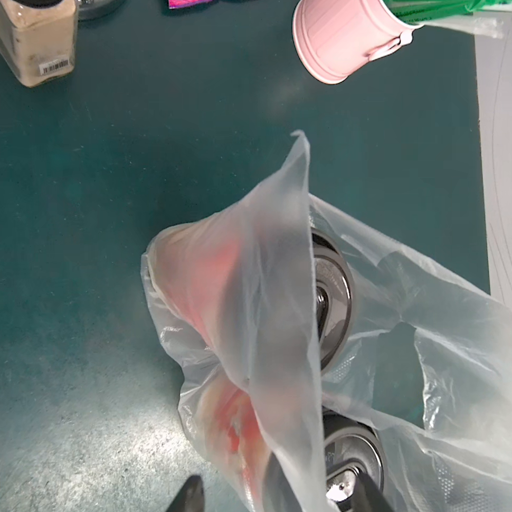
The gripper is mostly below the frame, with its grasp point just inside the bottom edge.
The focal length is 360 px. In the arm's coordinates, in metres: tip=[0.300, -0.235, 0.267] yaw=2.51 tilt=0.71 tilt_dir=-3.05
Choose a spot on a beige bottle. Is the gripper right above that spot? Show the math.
Beige bottle: at (31, 21)
Where the gripper would land: (120, 356)
Error right in the picture: about -0.058 m
Error up in the picture: about 0.199 m
Picture right, in the arm's axes = (cos(yaw), sin(yaw)) = (cos(2.51), sin(2.51)) = (-0.807, 0.590)
Picture up, in the arm's axes = (-sin(yaw), cos(yaw)) = (-0.590, -0.807)
Move = error right * picture right + error up * picture up = -0.058 * (-0.807, 0.590) + 0.199 * (-0.590, -0.807) = (-0.071, -0.195) m
Target = tip + move = (0.300, -0.235) + (-0.071, -0.195) = (0.229, -0.430) m
Length of the move = sqrt((-0.071)^2 + (-0.195)^2) = 0.208 m
Lined up (within 0.02 m)? 0.208 >= 0.02, so no
